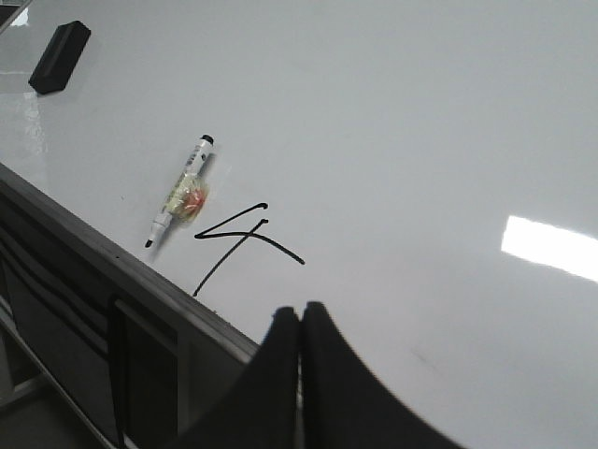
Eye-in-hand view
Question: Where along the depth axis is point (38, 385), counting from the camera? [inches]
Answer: Looks like 49.5 in.

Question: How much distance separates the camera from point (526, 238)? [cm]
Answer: Looks like 33.3 cm.

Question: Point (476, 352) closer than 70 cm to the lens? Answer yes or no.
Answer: yes

